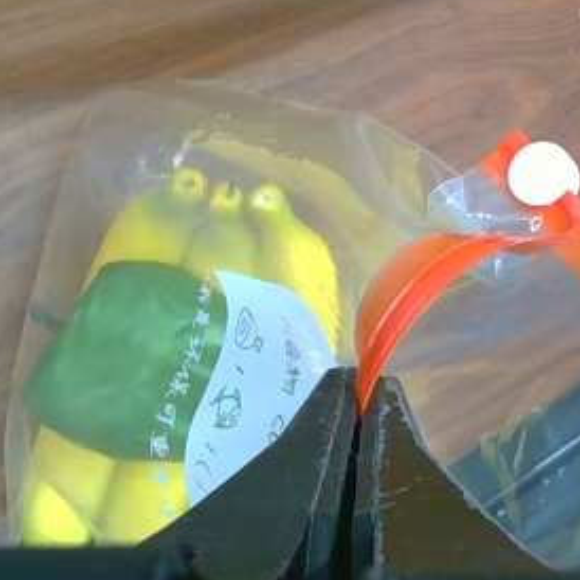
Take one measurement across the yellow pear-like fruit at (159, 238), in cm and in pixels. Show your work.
Real size ≈ 3.3 cm
Opposite edges: (115, 218), (184, 250)
Apparent size = √((184 - 115)² + (250 - 218)²) = 76 px
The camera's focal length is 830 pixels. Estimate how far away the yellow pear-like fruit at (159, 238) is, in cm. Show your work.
Distance from the camera = focal length · real size / apparent size = 830 · 3.3 / 76 = 36.0 cm
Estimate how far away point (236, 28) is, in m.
0.406
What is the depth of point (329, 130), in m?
0.419
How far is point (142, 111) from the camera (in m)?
0.377
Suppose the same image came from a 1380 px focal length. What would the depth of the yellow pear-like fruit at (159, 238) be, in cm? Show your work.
Distance from the camera = focal length · real size / apparent size = 1380 · 3.3 / 76 = 59.9 cm
